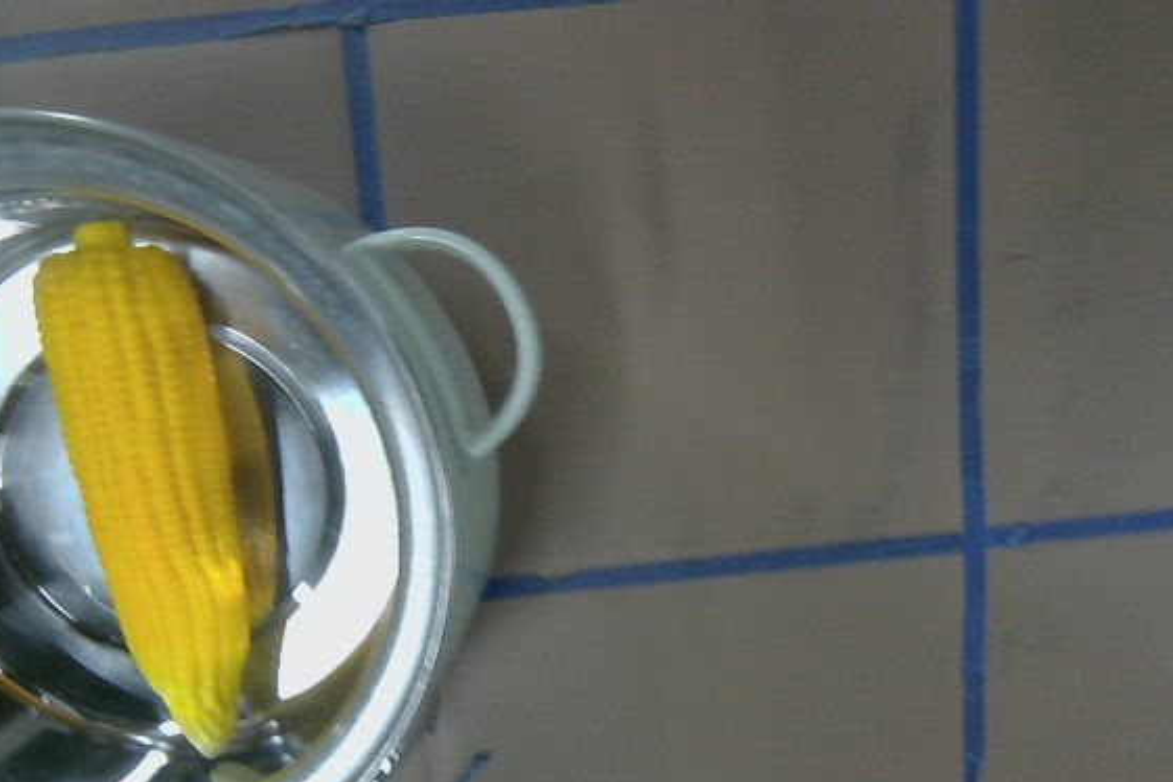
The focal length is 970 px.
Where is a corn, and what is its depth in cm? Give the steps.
Pixel: (116, 304)
Endpoints: (95, 222), (224, 746)
Size in pixels = sqrt((224 - 95)**2 + (746 - 222)**2) = 540 px
Actual size ~ 18.0 cm
Distance from the camera = focal length * actual size / size in pixels = 970 * 18.0 / 540 = 32.3 cm
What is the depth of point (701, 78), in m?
0.383
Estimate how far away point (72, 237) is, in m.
0.319
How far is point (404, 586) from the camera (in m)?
0.289
